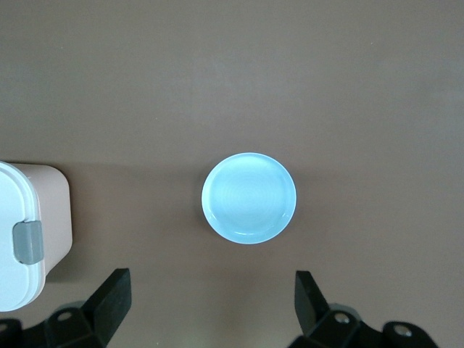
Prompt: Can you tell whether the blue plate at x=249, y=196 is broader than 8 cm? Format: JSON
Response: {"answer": true}

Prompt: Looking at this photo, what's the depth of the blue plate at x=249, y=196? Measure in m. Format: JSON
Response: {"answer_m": 0.56}

